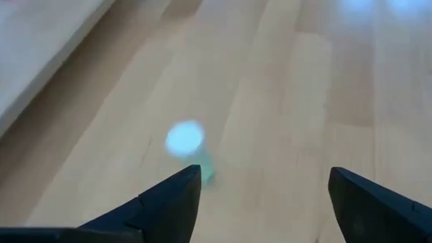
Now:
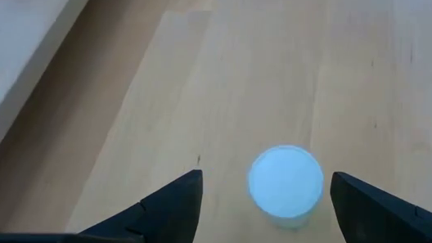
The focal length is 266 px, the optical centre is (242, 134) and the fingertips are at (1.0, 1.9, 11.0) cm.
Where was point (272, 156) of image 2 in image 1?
[180, 129]
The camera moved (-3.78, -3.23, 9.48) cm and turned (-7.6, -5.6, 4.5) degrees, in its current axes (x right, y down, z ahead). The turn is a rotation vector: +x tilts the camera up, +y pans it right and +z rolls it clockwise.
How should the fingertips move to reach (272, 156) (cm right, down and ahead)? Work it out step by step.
Same point in image 1: (180, 129)
Lens distortion: small
With the camera's turn undone = (180, 129) rotated by (7.6, 5.6, -4.5) degrees = (205, 98)
Parallax in x = 205 - 272 = -67 px
Pixels from centre = 205 - 242 = -37 px
Depth = (focal length * move right - pixels from centre * move ahead) / parallax = (266 * (-3.78) - (-37) * 9.48) / (-67) = (-1005.48 - (-350.76)) / (-67) = -654.72 / (-67) = 9.8 cm
Right of the camera = (x - centre x) * depth / focal length = (272 - 242) * 9.8 / 266 = 1.1 cm
Down from the camera = (y - centre y) * depth / focal length = (156 - 134) * 9.8 / 266 = 0.8 cm
From the fingertips = (right, down, depth) - fingertips = (1.1, 0.8, 9.8) - (1.0, 1.9, 11.0) = (0.1, -1.1, -1.2) cm
Is that point where the fingertips would close? maybe
